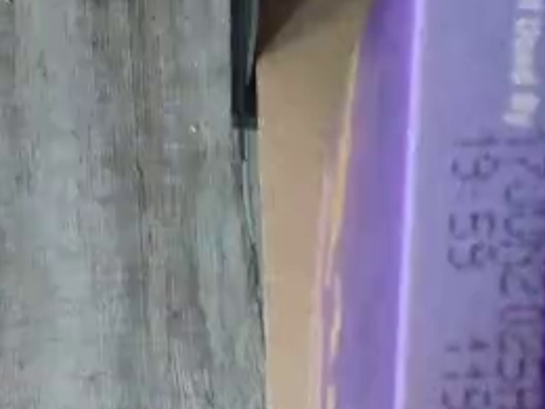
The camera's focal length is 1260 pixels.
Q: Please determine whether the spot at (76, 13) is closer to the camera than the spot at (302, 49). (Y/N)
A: N
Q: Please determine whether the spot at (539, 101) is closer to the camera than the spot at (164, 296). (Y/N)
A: Y
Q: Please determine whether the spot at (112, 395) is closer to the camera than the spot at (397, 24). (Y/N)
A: N
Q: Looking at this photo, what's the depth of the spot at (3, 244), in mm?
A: 380
